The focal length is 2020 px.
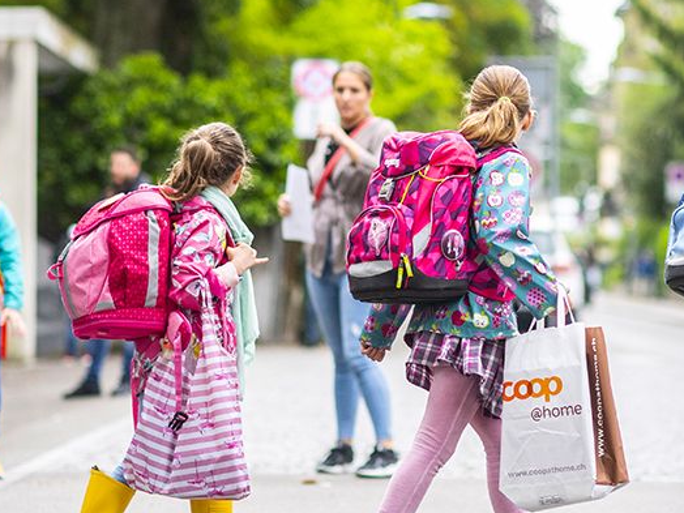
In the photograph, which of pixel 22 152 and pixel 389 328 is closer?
pixel 389 328

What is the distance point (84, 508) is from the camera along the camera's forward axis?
6.92 metres

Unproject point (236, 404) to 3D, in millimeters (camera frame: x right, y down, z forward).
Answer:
(-346, 487, 6721)

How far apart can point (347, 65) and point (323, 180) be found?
661 mm

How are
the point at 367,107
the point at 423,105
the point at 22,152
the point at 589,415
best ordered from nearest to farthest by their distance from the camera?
the point at 589,415 < the point at 367,107 < the point at 22,152 < the point at 423,105

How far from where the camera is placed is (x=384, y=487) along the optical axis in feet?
32.4

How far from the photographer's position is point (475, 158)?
6262mm

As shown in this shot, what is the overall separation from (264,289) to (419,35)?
27.9 feet

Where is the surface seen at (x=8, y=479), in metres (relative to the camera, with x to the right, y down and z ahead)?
(-1.67, 1.12, 10.28)

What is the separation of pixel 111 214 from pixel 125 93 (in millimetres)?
17293

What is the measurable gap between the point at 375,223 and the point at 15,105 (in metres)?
15.7

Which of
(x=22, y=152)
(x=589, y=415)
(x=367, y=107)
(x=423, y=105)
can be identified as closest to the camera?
(x=589, y=415)

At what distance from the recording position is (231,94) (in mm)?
24560

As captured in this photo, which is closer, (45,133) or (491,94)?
(491,94)

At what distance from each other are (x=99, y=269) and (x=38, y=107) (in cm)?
1802

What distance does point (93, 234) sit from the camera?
6.76 m

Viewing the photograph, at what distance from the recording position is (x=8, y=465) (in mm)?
11039

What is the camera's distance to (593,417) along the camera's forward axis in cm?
623

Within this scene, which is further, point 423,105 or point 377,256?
point 423,105

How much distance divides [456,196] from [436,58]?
101 feet

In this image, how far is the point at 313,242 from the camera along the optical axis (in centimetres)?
998

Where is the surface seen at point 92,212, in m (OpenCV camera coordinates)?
(-0.83, -0.15, 6.86)

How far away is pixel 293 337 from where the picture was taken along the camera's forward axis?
26.1 metres
